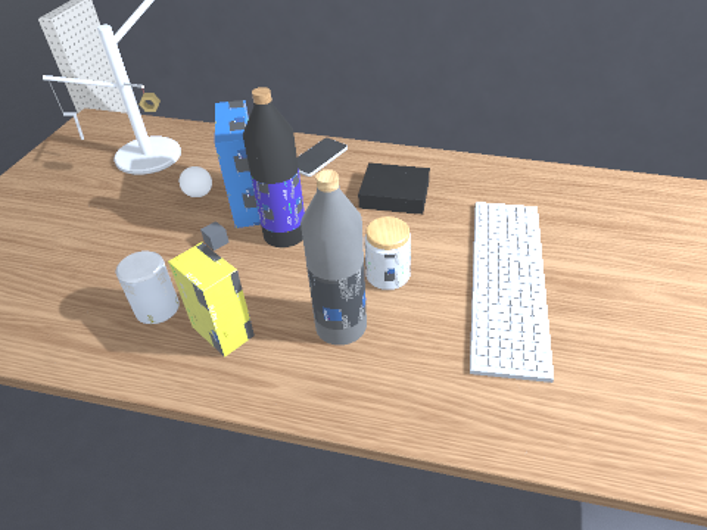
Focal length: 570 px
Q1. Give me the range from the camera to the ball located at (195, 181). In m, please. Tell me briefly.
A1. Looks like 1.21 metres.

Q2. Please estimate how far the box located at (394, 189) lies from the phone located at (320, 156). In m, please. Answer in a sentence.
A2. That's roughly 0.24 metres.

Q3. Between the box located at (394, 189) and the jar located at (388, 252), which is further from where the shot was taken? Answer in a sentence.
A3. The box lies farther out.

